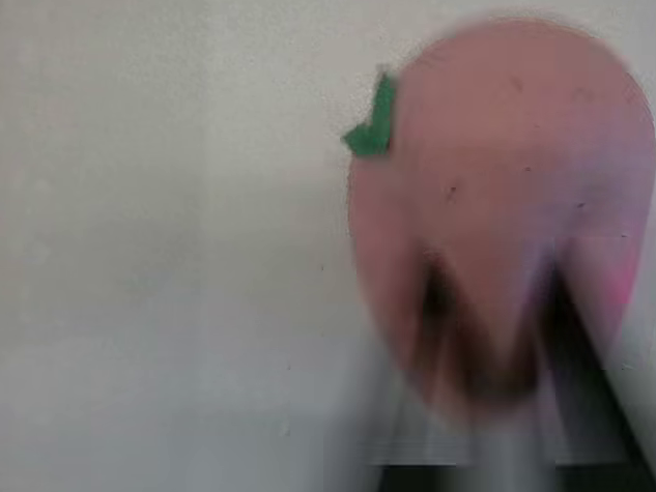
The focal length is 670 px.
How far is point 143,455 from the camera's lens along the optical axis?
170mm

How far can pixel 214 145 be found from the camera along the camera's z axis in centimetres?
16.3

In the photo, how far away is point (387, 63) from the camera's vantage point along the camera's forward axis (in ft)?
0.515

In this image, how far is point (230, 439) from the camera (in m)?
0.168

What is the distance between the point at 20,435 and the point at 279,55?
112 millimetres

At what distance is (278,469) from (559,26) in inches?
4.96

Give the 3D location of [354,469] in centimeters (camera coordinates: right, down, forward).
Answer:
(0.7, 5.6, 16.5)

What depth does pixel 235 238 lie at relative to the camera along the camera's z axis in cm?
16.4

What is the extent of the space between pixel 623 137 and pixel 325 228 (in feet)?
0.237

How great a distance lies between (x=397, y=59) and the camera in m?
0.157

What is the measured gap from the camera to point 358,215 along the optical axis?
0.155 m

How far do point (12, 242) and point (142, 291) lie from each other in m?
0.032

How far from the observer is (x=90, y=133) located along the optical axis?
0.546ft

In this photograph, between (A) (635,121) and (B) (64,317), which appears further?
(B) (64,317)

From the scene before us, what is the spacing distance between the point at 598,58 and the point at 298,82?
69mm

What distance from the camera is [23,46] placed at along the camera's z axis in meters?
0.167

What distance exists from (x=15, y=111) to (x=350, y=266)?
8.5 centimetres

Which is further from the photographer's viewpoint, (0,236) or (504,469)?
(0,236)

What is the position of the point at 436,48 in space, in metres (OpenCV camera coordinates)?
(0.025, -0.045, 0.153)

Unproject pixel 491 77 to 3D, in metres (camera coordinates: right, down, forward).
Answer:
(0.037, -0.037, 0.147)
